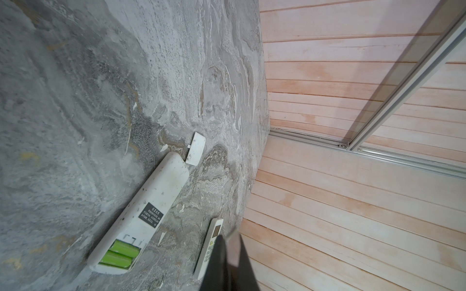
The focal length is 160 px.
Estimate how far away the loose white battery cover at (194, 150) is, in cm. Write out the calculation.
Actual size ≈ 5.0 cm
Opposite edges: (190, 164), (200, 134)
Size in the image = √((200 - 190)² + (164 - 134)²) = 32 px
Depth = focal length × actual size / size in the image = 160 × 5.0 / 32 = 25.0 cm
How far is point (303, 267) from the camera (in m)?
0.675
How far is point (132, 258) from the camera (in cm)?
18.5
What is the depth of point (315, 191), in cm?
75.6
